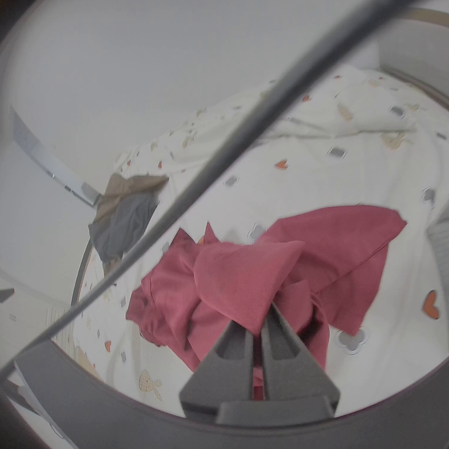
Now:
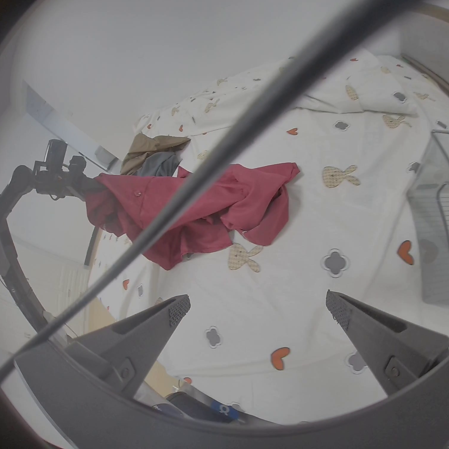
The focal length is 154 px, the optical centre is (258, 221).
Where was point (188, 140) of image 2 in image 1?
[166, 179]
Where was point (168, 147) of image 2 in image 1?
[144, 189]
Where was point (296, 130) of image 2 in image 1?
[285, 163]
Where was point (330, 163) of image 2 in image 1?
[332, 201]
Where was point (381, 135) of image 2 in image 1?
[384, 158]
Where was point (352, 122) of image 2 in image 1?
[349, 147]
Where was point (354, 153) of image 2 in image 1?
[358, 185]
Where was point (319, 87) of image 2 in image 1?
[306, 110]
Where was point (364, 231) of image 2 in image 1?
[384, 289]
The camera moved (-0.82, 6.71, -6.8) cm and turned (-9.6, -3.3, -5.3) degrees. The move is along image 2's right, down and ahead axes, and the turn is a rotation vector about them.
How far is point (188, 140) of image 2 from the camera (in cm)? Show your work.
In image 1: (166, 179)
Lens distortion: too large to triangulate
Depth by eye ≈ 64.7 cm
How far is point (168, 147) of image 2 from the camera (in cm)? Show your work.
In image 1: (144, 189)
Lens distortion: too large to triangulate
Depth by eye ≈ 59.9 cm
